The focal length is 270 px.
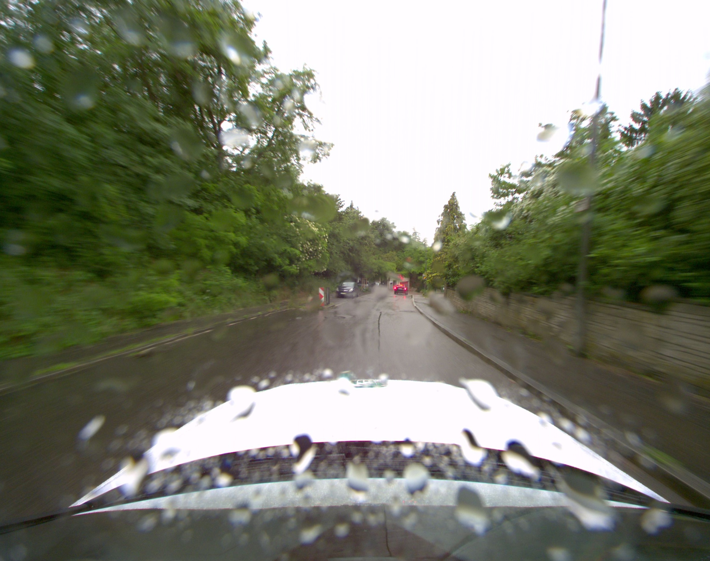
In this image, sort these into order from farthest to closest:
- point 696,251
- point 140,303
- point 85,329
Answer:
point 140,303
point 85,329
point 696,251

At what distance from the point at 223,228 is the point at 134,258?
459 centimetres

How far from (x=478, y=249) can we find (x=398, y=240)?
64.4 metres

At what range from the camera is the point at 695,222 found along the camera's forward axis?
307cm

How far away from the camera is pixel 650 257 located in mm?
3747

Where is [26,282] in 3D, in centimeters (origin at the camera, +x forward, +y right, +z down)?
(558, -702, 7)

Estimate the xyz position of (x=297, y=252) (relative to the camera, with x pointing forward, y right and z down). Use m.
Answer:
(16.08, -3.77, -1.61)

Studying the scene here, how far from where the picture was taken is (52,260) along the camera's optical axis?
20.9ft

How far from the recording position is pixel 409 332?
320 inches

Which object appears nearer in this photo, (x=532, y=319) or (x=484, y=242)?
(x=532, y=319)

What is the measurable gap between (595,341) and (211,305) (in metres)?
11.4

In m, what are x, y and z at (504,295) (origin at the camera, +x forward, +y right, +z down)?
(8.36, 4.55, 0.52)

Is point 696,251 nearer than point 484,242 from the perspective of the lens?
Yes

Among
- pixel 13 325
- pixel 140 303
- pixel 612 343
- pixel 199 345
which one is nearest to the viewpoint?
pixel 612 343

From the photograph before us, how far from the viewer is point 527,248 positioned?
23.3ft

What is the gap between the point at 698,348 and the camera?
10.8 feet

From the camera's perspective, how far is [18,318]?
5.10m

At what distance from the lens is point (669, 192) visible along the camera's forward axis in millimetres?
4574

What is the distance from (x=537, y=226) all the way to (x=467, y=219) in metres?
27.1

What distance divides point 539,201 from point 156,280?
38.3 ft

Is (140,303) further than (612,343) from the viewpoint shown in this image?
Yes

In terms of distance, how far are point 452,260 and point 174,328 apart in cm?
1284

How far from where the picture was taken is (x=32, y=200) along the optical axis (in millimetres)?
7366
